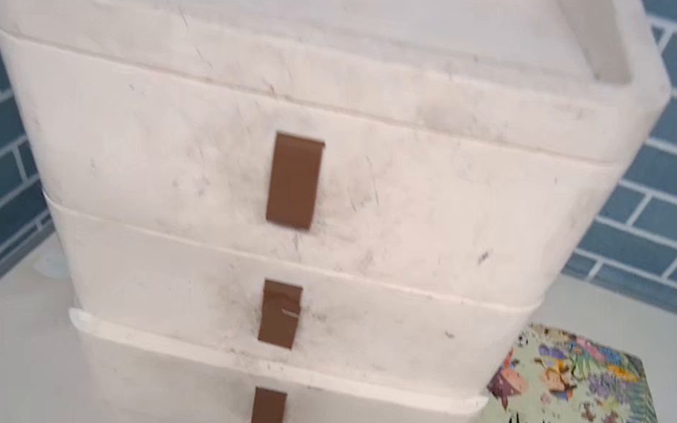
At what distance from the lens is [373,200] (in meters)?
0.23

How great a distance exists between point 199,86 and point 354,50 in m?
0.06

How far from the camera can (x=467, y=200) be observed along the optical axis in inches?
8.64

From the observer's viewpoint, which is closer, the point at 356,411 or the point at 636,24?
the point at 636,24

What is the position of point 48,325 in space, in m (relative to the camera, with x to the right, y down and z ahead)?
(-0.235, 0.087, 0.375)

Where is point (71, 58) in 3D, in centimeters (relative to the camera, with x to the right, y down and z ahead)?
(-10.7, -5.5, 20.6)

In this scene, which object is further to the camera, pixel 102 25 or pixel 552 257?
pixel 552 257

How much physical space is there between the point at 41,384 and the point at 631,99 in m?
0.39

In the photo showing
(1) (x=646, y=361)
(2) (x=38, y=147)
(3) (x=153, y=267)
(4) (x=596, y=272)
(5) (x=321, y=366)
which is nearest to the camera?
(2) (x=38, y=147)

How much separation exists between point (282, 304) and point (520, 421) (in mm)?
234

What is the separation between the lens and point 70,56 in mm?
206

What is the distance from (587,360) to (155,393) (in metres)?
0.38

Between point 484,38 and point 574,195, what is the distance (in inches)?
3.89

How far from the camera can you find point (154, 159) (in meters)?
0.23

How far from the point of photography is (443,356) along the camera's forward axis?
0.27 metres

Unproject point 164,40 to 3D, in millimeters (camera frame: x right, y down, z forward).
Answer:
(-67, -58, 198)

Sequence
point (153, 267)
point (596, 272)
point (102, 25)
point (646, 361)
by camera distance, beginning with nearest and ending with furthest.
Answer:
point (102, 25)
point (153, 267)
point (646, 361)
point (596, 272)

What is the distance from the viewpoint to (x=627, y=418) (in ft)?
1.31

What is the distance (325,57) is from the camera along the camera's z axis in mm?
194

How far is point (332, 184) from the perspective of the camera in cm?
22.2

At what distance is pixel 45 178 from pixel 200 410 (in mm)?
167

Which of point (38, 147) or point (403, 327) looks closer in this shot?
point (38, 147)

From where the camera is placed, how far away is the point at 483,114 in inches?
7.88
